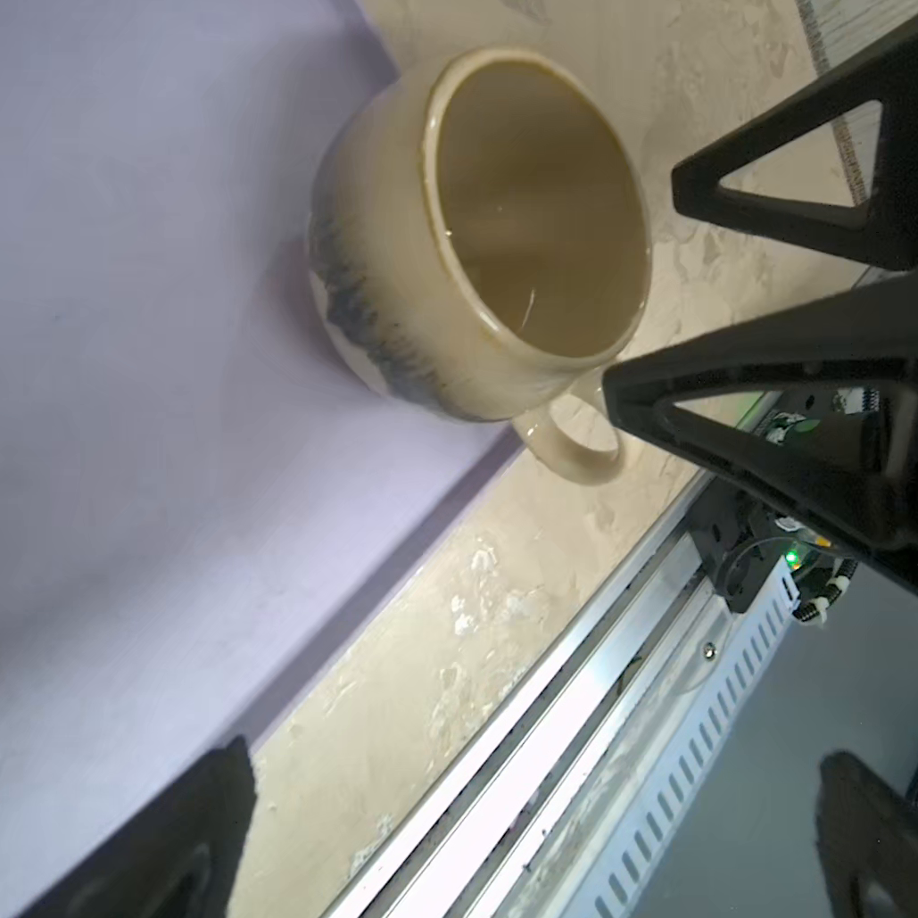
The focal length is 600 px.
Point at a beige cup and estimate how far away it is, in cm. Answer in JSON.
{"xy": [524, 231], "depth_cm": 21.1}
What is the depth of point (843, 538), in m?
0.128
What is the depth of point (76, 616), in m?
0.165
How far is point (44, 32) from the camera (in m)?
0.169
